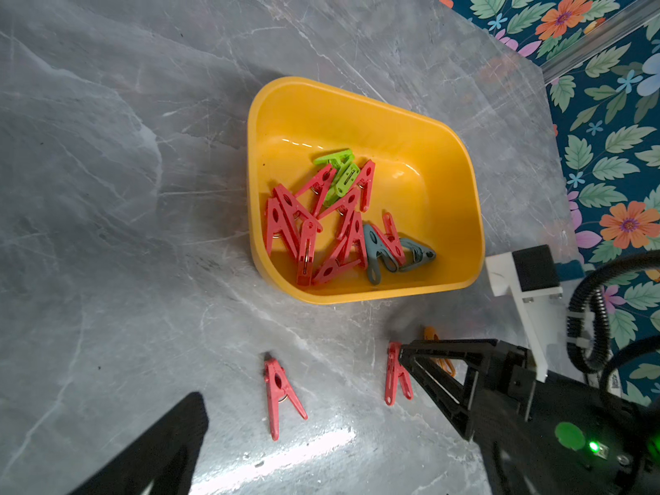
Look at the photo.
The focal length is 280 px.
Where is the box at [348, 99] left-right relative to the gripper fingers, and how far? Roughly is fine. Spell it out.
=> two millimetres right
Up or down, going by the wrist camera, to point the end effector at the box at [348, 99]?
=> up
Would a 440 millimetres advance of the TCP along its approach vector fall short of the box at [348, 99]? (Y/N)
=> N
